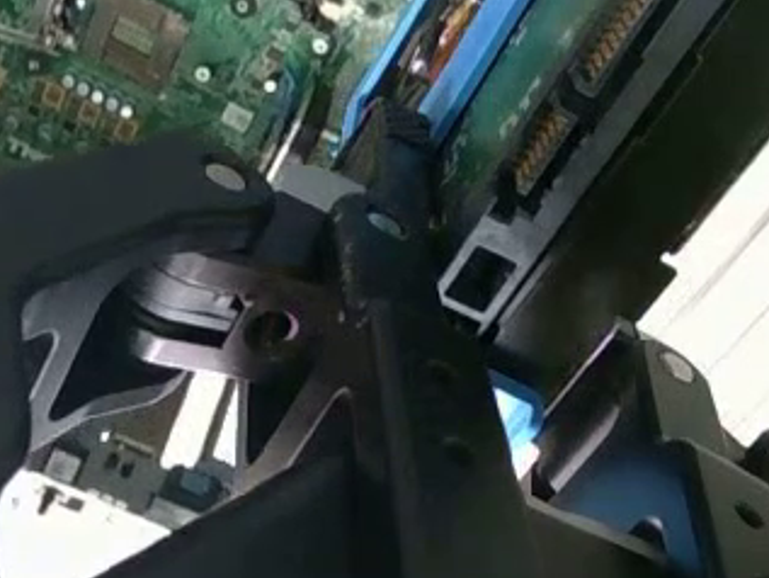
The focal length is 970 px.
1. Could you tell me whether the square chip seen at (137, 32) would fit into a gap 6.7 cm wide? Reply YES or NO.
YES
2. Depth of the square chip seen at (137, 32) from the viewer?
43.9 cm
